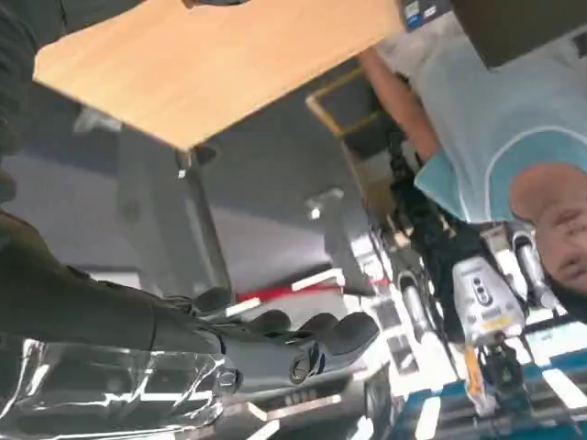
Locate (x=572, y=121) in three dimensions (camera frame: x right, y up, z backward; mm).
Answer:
(541, 191, -780)

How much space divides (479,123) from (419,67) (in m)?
0.23

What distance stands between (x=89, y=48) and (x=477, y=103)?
30.23 inches

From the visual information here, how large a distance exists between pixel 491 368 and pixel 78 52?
7.047 feet

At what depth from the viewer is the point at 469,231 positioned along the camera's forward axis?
2060 millimetres

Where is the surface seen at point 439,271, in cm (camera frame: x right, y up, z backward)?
(73.3, -26.1, -201.0)

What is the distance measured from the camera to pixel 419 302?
2011 mm

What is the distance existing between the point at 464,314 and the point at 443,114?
4.238 feet

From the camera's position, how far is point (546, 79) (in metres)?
0.81

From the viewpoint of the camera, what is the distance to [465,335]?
6.288 ft

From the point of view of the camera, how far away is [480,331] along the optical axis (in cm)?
187.1

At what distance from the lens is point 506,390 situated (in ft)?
6.35

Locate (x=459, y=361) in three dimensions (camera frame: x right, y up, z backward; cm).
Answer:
(81.8, -70.3, -197.4)

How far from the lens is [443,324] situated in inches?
77.89

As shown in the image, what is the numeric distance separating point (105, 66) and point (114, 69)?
0.038 ft

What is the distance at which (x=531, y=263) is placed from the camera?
78.55 inches

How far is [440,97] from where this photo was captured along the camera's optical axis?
0.94m
